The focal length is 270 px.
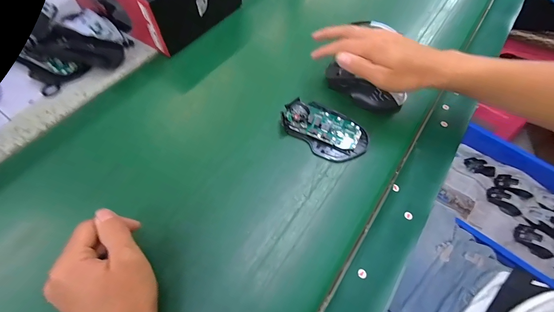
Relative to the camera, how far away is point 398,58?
31.1 centimetres

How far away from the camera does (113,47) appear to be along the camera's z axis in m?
0.417

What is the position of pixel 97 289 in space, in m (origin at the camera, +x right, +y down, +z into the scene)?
(-0.136, 0.102, 0.207)

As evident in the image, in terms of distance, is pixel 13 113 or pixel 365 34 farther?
pixel 13 113

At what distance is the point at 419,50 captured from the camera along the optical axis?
0.308 meters

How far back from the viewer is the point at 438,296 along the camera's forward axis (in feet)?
1.360

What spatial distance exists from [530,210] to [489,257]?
63.5 centimetres

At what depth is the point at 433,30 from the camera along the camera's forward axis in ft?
1.623

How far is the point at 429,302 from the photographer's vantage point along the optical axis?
1.349 feet

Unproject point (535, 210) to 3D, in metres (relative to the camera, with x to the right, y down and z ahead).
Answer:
(0.831, 0.176, 0.876)

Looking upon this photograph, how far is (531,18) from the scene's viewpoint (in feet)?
2.850

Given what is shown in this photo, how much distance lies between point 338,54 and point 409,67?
0.084 meters

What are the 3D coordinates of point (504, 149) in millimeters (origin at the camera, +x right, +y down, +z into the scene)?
(777, -22, 932)

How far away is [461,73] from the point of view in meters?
0.303

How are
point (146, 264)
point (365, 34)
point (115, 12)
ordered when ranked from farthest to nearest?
point (115, 12) → point (365, 34) → point (146, 264)

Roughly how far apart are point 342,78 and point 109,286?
1.141 feet

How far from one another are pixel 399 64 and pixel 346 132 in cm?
10.0

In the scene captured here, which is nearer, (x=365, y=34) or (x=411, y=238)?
(x=411, y=238)

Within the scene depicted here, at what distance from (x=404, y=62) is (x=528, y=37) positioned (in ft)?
3.054

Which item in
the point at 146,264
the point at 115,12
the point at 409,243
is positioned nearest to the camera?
the point at 146,264

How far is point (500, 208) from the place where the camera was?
0.877 meters

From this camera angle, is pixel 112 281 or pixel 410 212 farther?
pixel 410 212

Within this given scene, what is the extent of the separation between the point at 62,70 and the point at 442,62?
51.0 centimetres
